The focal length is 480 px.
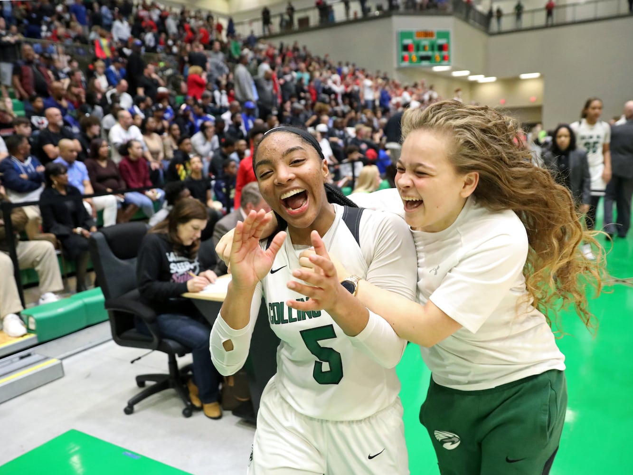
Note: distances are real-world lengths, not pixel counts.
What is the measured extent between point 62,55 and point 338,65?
12580 millimetres

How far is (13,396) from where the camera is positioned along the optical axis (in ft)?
10.9

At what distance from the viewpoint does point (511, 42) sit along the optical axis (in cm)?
2261

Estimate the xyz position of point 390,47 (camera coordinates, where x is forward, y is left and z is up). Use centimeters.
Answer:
(1944, -303, 778)

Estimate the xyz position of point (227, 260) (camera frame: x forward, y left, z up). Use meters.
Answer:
(1.40, 0.26, -0.07)

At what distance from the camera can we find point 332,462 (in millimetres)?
1326

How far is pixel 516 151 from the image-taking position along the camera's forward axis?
1.29m

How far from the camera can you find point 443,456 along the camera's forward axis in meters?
1.46

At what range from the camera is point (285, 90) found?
39.2 feet

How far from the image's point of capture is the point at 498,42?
2278 centimetres

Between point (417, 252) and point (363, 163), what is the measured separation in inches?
304

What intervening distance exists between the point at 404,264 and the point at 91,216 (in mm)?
4378

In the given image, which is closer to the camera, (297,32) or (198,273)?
(198,273)

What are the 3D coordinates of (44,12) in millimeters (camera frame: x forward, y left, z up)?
(9914, 5665, 4690)

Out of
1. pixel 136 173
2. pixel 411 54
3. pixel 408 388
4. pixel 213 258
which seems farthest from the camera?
pixel 411 54

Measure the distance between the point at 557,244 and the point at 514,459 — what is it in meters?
0.59

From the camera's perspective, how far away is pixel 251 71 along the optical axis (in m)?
13.2

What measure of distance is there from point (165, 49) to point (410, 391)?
11.3m

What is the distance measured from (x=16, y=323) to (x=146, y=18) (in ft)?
36.0

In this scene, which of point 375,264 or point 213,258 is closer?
point 375,264

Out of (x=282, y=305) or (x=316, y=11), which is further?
(x=316, y=11)

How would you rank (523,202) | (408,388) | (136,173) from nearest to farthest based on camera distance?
1. (523,202)
2. (408,388)
3. (136,173)

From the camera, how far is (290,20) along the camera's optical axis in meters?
21.3
